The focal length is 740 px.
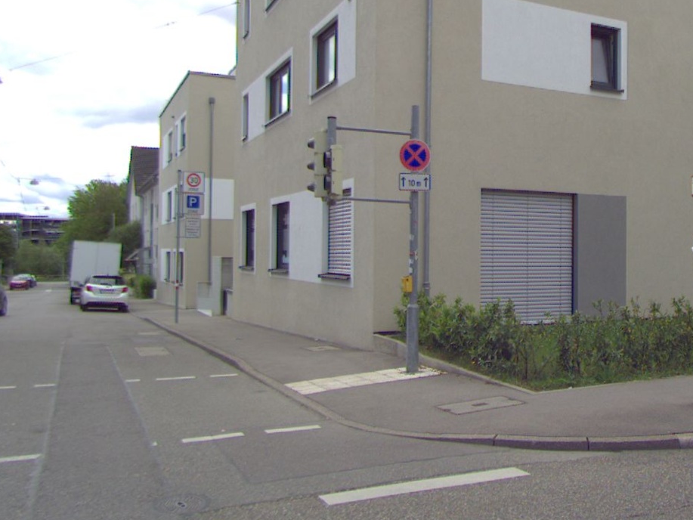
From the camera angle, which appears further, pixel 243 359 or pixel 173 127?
pixel 173 127

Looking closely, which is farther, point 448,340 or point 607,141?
point 607,141

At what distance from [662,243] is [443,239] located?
4.96m

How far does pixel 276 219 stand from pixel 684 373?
1247 cm

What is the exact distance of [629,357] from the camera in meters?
8.57

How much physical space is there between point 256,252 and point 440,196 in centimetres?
846

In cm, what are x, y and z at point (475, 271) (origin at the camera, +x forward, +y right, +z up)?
(1290, 225, -21)

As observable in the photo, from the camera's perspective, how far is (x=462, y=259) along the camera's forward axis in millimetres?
12752

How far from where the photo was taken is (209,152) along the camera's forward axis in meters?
33.5

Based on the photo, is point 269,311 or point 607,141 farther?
point 269,311

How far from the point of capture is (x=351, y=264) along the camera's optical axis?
43.0 ft

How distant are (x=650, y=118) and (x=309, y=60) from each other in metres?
7.09

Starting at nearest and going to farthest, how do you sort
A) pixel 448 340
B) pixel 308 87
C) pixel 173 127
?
pixel 448 340 < pixel 308 87 < pixel 173 127

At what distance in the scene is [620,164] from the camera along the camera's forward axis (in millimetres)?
13870

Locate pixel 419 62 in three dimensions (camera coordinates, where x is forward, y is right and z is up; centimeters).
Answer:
(1247, 121, 320)

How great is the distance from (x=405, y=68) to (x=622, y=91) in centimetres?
465

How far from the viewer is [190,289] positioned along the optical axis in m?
33.4

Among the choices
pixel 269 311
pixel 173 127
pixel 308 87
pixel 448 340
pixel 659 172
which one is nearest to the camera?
pixel 448 340

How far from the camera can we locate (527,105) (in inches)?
518

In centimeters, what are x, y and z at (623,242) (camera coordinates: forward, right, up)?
(1394, 541, 32)

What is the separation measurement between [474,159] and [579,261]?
2881mm

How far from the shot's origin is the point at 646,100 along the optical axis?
46.1ft

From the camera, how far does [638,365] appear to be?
27.5 ft
